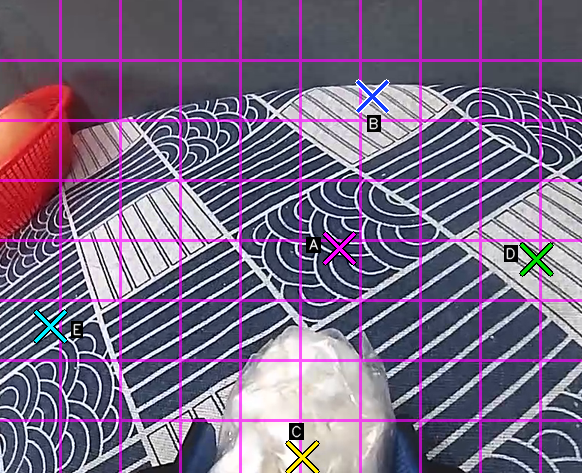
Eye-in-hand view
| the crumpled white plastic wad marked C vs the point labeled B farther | the point labeled B |
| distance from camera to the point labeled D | 0.168 m |
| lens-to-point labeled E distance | 0.213 m |
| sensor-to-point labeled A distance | 0.199 m |
